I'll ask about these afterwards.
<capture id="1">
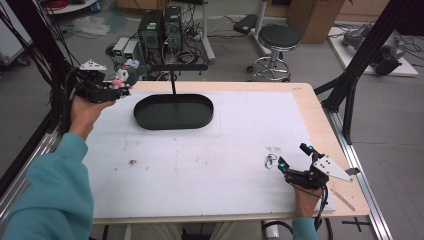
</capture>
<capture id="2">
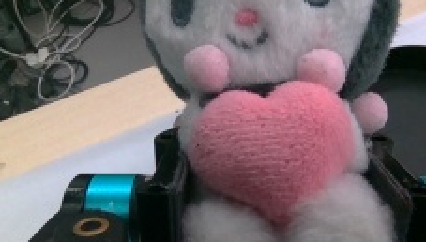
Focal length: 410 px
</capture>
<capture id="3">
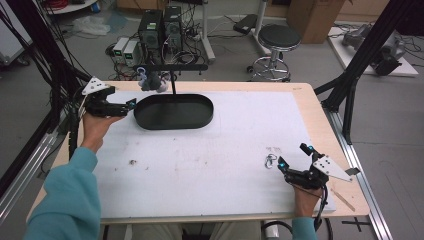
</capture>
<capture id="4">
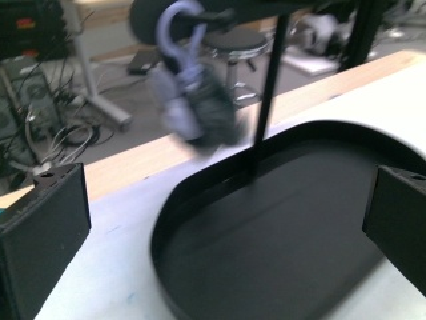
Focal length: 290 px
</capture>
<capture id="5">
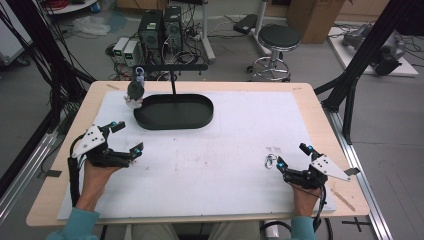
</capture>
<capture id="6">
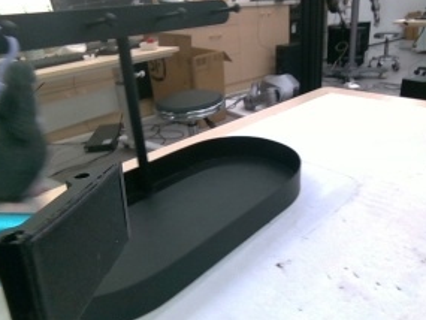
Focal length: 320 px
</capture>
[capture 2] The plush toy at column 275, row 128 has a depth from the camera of 59 mm.
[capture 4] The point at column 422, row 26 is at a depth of 3168 mm.
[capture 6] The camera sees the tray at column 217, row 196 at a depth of 354 mm.
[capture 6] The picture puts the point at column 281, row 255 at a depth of 263 mm.
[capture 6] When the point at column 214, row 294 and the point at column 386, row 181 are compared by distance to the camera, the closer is the point at column 214, row 294.
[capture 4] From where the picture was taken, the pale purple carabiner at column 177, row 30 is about 149 mm away.
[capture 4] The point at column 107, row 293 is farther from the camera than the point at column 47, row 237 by 149 mm.
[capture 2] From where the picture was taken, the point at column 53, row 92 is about 1253 mm away.
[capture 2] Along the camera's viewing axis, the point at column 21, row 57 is 1321 mm out.
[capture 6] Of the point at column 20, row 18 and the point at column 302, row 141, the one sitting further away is the point at column 302, row 141.
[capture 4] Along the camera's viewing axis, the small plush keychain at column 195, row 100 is 171 mm out.
